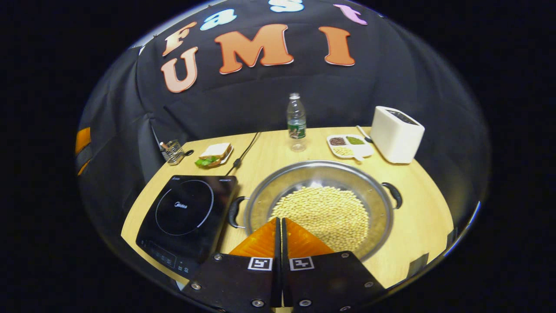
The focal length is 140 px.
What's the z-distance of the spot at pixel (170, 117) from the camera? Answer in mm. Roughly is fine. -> 665 millimetres, roughly.
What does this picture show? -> A wide-angle view from a gripper shows a wooden table with a black cooktop, a metal pot of pale yellow beans, a bottle, a white appliance and some food items.
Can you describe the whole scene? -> A light wooden table stands in front of a dark cloth backdrop decorated with large colourful letters. On it are a black cooktop, a wide two-handled pot holding pale yellow beans, a clear bottle, a white appliance, a small divided dish and a sandwich-like item. The gripper's orange-tipped fingers reach in from the bottom, over the near side of the pot.
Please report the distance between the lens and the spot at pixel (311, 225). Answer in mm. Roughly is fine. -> About 247 millimetres.
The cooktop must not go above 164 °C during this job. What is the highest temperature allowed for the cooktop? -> The highest temperature allowed is 164 °C.
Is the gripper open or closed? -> The gripper looks closed, with its two fingers together.
